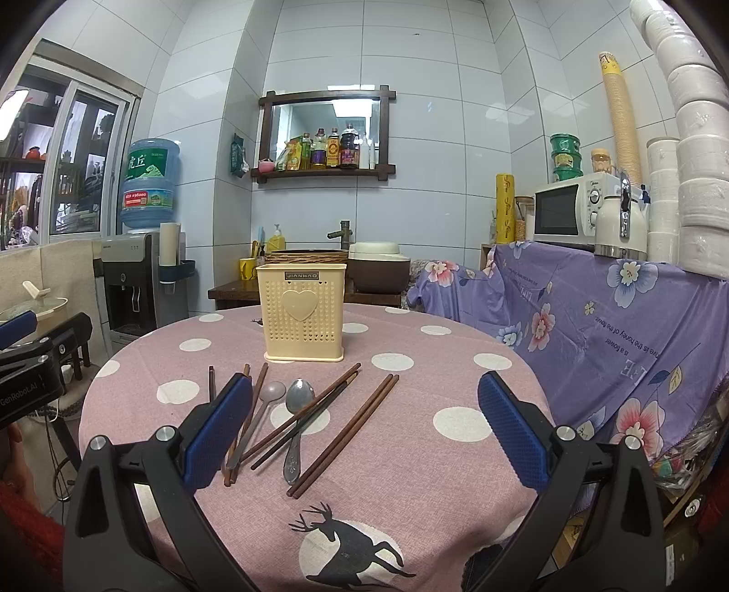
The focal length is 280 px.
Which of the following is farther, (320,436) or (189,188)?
(189,188)

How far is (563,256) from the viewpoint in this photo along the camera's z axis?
712 millimetres

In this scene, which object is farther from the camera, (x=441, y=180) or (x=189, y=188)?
(x=441, y=180)

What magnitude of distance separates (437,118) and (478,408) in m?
1.516

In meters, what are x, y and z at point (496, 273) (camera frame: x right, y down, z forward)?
(0.591, -0.096, 1.158)

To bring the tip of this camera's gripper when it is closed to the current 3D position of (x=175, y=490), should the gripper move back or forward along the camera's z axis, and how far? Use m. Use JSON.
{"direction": "back", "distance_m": 0.087}

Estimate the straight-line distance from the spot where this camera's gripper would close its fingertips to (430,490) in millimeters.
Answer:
149

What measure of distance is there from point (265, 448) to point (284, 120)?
63.74 inches

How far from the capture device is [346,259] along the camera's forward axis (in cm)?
113.8

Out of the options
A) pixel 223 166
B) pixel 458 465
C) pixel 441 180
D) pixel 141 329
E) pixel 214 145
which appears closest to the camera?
pixel 458 465

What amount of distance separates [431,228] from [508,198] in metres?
0.443

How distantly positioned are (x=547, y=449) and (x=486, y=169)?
1613mm

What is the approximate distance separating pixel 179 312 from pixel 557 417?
1427mm

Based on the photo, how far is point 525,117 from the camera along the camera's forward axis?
1079mm

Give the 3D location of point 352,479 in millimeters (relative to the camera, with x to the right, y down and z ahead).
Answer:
(-10, 159, 203)

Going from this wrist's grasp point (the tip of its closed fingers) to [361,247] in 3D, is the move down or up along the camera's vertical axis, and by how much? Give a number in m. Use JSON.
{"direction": "up", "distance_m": 0.203}

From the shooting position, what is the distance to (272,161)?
138.0 centimetres

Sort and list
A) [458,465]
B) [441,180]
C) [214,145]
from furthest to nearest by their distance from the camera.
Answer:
[441,180], [214,145], [458,465]

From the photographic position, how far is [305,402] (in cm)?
30.6

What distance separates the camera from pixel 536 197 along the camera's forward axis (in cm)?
99.6

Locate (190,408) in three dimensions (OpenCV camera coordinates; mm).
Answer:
(-214, 140, 276)

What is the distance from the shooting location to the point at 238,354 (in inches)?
17.69

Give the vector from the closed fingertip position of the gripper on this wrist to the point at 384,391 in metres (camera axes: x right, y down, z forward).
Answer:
(0.025, 0.090, 0.218)

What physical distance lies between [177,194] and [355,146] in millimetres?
887

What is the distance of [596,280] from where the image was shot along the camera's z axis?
0.545 metres

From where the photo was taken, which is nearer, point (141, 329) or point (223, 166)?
point (141, 329)

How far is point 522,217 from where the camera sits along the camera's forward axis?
1173 mm
